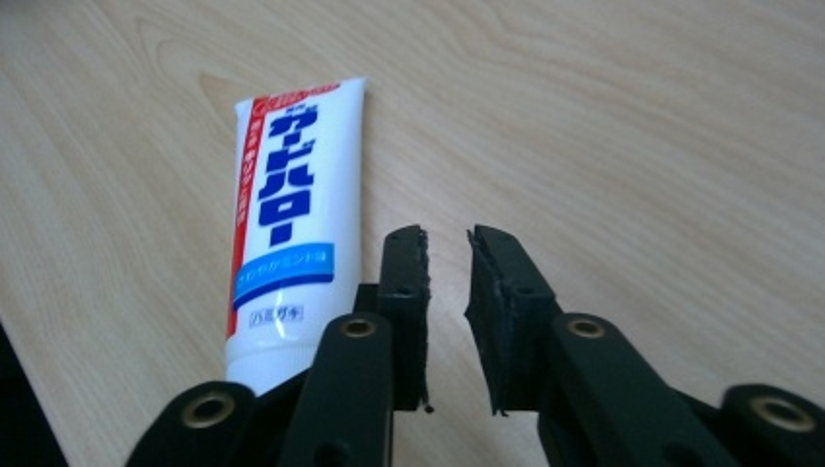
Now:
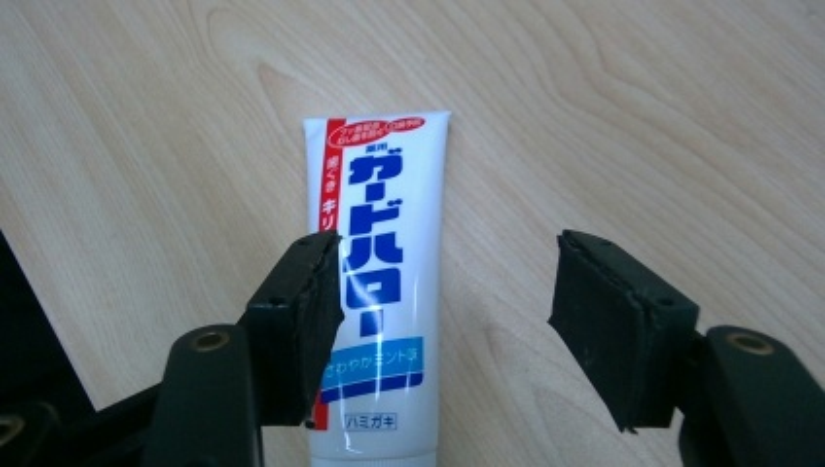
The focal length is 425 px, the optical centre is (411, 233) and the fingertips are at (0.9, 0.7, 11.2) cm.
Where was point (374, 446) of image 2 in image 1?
[280, 335]
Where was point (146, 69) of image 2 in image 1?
[103, 94]
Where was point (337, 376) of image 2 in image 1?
[247, 284]
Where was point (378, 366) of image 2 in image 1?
[285, 268]
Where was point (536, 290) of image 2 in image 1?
[461, 216]
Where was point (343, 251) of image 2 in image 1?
[257, 186]
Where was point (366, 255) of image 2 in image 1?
[280, 185]
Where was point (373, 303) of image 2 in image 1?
[283, 219]
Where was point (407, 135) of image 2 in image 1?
[323, 96]
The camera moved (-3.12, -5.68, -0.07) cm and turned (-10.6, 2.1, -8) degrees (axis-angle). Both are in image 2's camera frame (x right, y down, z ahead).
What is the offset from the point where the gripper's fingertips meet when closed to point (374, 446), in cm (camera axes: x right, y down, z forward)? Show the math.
In image 1: (280, 335)
Lens distortion: small
With the camera's turn undone = (280, 335) rotated by (10.6, -2.1, 8) degrees = (259, 236)
Disparity in y = 236 − 446 = -210 px
Pixels from centre = 236 − 233 = 3 px
Depth = (focal length × move down − pixels from centre × move ahead) / disparity = (425 × (-5.68) − 3 × (-0.07)) / (-210) = (-2414 − (-0.21)) / (-210) = -2413.79 / (-210) = 11.5 cm
Right of the camera = (x − centre x) × depth / focal length = (374 − 411) × 11.5 / 425 = -1.0 cm
Down from the camera = (y − centre y) × depth / focal length = (446 − 233) × 11.5 / 425 = 5.8 cm
From the fingertips = (right, down, depth) − fingertips = (-1.0, 5.8, 11.5) − (0.9, 0.7, 11.2) = (-1.9, 5.1, 0.3) cm
Would the fingertips close on that exact spot? no
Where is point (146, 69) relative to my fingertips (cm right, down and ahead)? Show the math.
In image 1: (103, 94)
Lens distortion: small
With the camera's turn undone = (103, 94) rotated by (10.6, -2.1, 8) degrees = (79, -55)
Disparity in y = -55 − 69 = -124 px
Pixels from centre = -55 − 233 = -288 px
Depth = (focal length × move down − pixels from centre × move ahead) / disparity = (425 × (-5.68) − (-288) × (-0.07)) / (-124) = (-2414 − 20.16) / (-124) = -2434.16 / (-124) = 19.6 cm
Right of the camera ≈ -12.4 cm
Down from the camera ≈ -7.7 cm
From the fingertips = (right, down, depth) − fingertips = (-12.4, -7.7, 19.6) − (0.9, 0.7, 11.2) = (-13.3, -8.4, 8.4) cm
Would the fingertips close on that exact spot? no
